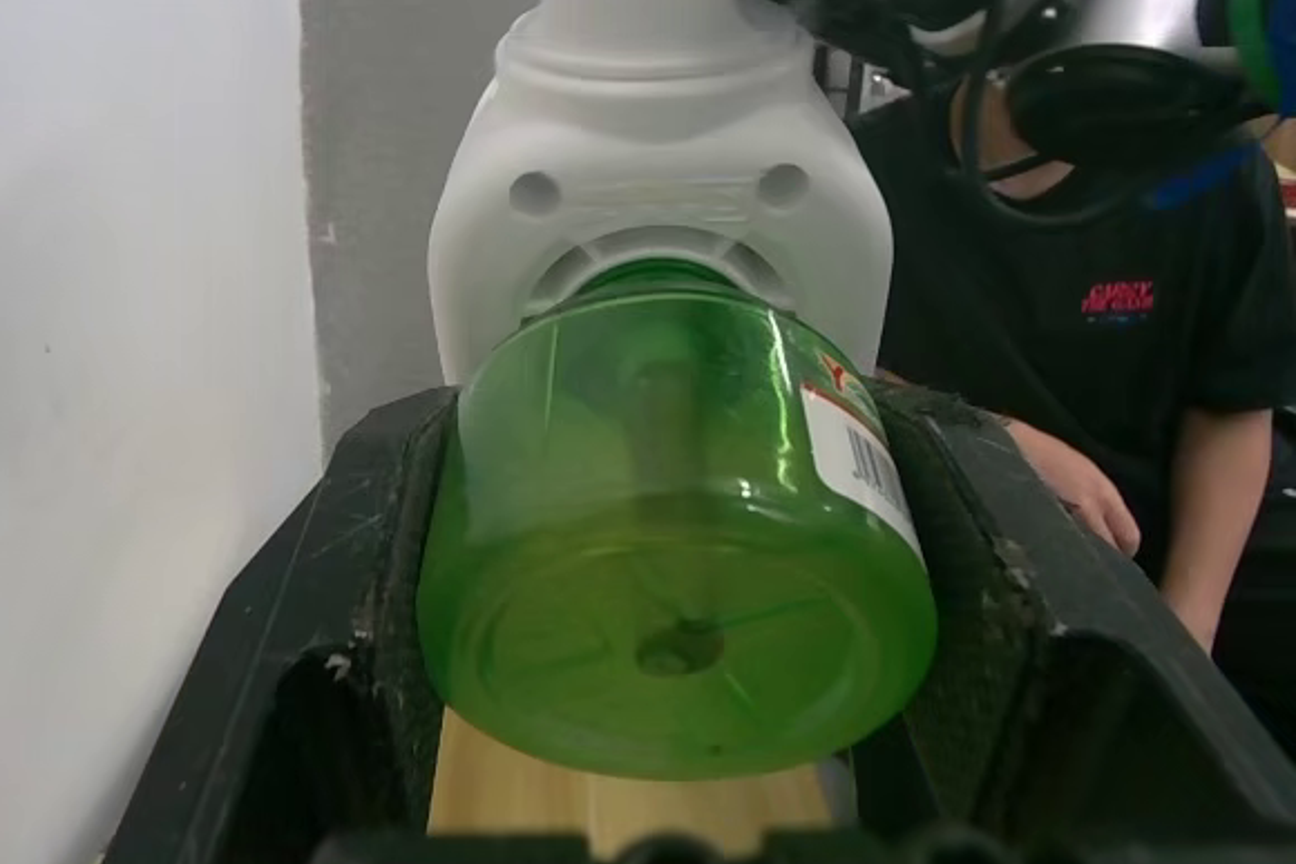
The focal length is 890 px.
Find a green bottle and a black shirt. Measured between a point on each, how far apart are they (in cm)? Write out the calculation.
Green bottle: at (673, 588), depth ≈ 6.8 cm
Black shirt: at (1140, 318), depth ≈ 85.2 cm
Difference across the image ≈ 54.8 cm
Depth difference = 85.2 - 6.8 = 78.4 cm
Distance = √(difference across the image² + depth difference²) = √(54.8² + 78.4²) = 95.7 cm
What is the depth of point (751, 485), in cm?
6.5
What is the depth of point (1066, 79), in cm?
24.5
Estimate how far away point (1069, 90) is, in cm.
24.7
